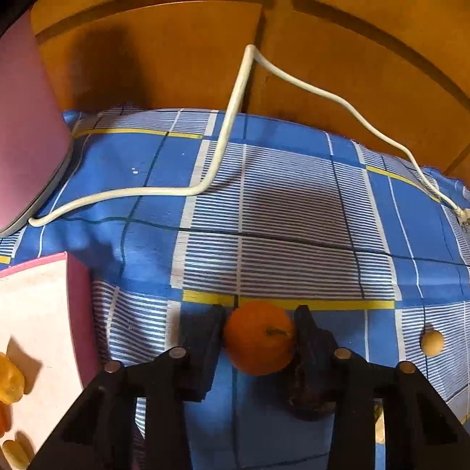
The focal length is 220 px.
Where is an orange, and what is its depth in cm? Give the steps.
Pixel: (259, 330)
Edges: (223, 338), (294, 338)
Apparent size = 294 - 223 = 71 px
True size ≈ 3.4 cm
Distance from the camera = focal length × true size / apparent size = 220 × 3.4 / 71 = 10.5 cm
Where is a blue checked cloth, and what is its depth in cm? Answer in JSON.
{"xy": [306, 216], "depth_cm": 17.5}
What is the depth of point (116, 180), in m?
0.15
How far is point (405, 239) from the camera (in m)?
0.19
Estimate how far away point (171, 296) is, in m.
0.12
